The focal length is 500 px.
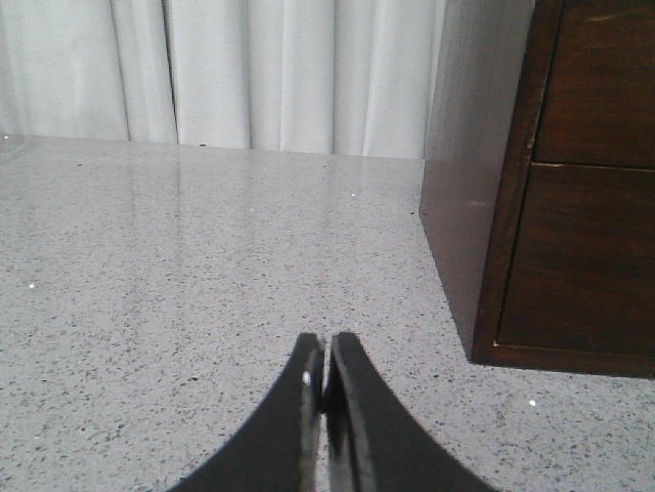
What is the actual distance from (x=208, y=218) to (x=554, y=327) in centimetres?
31.3

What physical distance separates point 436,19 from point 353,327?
0.501 m

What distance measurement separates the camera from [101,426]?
8.92 inches

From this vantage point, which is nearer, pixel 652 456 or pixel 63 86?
pixel 652 456

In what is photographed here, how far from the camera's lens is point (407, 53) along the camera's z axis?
0.682 meters

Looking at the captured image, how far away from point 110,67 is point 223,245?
0.434 m

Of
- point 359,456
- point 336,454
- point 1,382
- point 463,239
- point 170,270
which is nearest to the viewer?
point 359,456

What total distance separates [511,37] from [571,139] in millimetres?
58

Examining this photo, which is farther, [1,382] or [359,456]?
[1,382]

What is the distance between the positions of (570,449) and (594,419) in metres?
0.028

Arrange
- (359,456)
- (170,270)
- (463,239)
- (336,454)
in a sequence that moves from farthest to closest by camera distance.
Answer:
(170,270) → (463,239) → (336,454) → (359,456)

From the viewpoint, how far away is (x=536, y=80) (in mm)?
227

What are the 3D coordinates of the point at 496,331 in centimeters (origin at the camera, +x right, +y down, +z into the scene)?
(9.1, 5.7, 27.5)

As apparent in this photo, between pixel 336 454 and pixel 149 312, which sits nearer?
pixel 336 454

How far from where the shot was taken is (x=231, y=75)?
698mm

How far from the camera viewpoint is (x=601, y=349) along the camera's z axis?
27.1cm

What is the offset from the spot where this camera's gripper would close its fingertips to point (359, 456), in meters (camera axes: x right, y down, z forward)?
(0.005, -0.002, -0.048)

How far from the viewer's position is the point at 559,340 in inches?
10.69

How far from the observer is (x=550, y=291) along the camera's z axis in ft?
0.858

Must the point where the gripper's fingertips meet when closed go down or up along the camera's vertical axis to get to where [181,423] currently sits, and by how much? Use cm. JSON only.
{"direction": "down", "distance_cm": 5.7}

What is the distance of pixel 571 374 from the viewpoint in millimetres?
278

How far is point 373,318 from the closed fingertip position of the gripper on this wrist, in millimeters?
209

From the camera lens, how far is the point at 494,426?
0.782ft

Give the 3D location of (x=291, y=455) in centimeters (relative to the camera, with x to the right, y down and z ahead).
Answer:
(-0.5, 3.1, 6.7)

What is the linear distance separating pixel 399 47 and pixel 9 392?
1.949 feet

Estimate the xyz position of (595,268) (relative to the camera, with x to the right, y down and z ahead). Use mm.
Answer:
(134, 21, 255)

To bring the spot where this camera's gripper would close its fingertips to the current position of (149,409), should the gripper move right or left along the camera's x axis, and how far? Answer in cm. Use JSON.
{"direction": "left", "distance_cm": 8.3}
